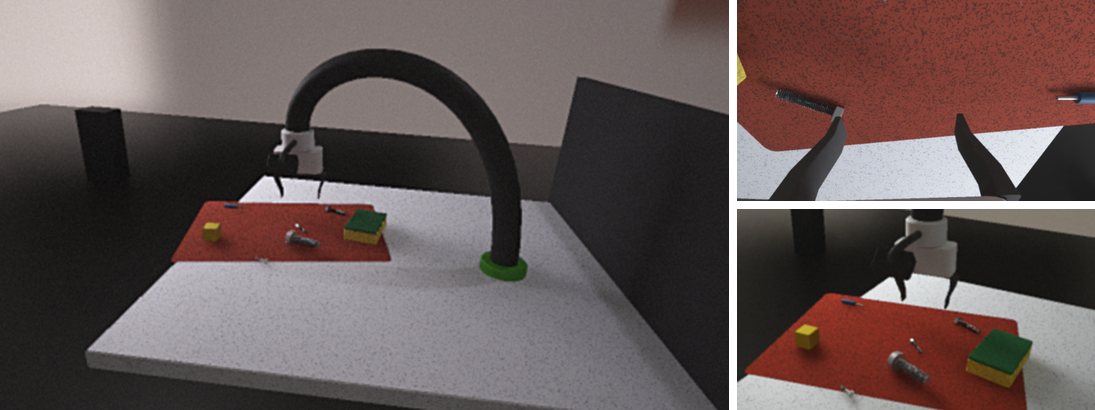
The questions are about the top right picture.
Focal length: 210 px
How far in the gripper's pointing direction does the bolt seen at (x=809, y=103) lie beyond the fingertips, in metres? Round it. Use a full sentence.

The approach depth from the fingertips to the bolt seen at (x=809, y=103) is about 0.04m.

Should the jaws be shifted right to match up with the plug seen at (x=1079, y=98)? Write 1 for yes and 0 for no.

1

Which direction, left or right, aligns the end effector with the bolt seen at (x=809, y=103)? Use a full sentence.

In this image, the bolt seen at (x=809, y=103) sits on the gripper's left.

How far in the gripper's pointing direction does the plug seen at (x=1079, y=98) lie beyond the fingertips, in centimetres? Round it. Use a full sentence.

In the gripper's forward direction, the gap from the tips to the plug seen at (x=1079, y=98) measures 3cm.

